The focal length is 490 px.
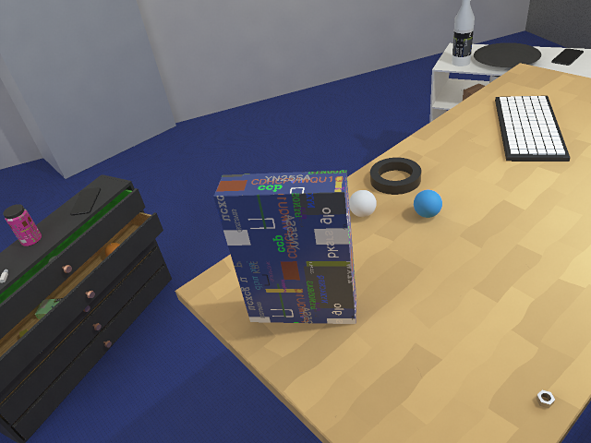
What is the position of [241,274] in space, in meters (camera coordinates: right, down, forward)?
(-0.086, 0.084, 0.775)

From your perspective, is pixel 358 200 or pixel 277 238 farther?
pixel 358 200

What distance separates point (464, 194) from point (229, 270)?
20.50 inches

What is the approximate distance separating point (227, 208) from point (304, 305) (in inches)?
8.82

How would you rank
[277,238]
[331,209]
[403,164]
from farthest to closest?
[403,164]
[277,238]
[331,209]

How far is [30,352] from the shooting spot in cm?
158.4

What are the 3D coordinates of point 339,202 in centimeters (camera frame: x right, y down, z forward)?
(5.9, -2.5, 65.9)

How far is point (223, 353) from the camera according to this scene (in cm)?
194.4

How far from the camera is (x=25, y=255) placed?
167.8 cm

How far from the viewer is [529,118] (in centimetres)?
121.5

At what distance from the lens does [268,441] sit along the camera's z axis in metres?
1.64

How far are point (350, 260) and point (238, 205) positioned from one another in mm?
185

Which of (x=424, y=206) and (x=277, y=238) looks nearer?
(x=277, y=238)

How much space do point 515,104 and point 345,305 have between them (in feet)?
2.69

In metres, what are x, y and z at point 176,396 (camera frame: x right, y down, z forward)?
(-0.442, 0.651, 1.823)

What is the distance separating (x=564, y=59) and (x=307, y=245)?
1788mm

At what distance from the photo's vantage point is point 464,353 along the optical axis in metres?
0.75

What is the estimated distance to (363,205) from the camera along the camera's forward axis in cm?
99.4

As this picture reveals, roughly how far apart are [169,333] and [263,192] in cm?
156.0

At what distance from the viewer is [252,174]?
70.8 centimetres

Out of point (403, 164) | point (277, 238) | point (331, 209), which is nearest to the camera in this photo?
point (331, 209)

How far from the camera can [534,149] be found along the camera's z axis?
111.3 centimetres
